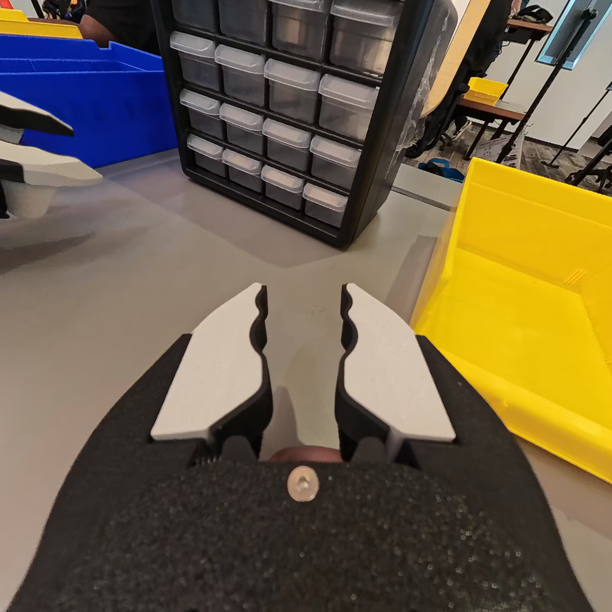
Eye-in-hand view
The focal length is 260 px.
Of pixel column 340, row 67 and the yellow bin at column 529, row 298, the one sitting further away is the yellow bin at column 529, row 298.
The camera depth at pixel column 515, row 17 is 257.7 cm.
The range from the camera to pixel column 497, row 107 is 160.0 cm.
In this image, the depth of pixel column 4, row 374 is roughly 16.3 cm.
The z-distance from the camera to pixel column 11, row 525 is 12.0 cm.
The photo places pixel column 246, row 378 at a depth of 7.5 cm.
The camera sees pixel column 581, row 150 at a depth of 472.3 cm.
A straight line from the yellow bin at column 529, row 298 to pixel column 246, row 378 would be 37.1 cm long.
